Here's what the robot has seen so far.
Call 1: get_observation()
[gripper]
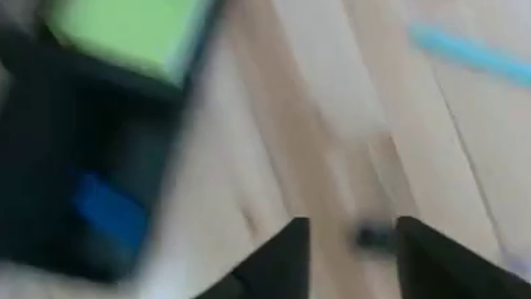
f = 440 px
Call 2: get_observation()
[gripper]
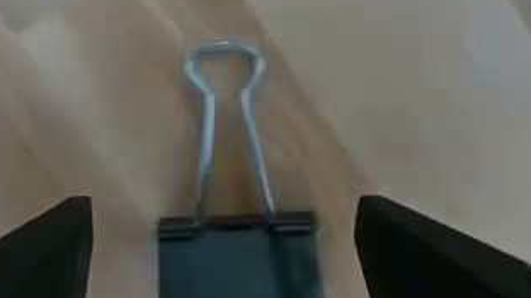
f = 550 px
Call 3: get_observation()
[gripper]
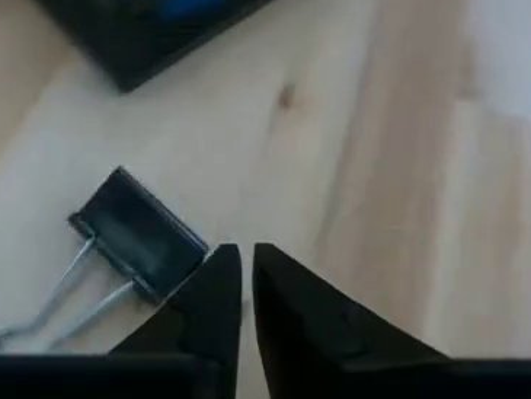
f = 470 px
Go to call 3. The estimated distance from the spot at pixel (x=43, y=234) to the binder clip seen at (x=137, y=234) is 28 mm.
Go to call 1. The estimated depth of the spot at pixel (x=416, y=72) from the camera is 282 mm.
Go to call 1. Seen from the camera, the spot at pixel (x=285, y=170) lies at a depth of 269 mm.
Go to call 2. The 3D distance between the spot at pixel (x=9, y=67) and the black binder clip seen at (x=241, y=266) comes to 64 mm.
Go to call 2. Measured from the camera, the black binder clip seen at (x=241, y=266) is 116 mm away.
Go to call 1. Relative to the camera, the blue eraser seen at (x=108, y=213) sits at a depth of 249 mm.
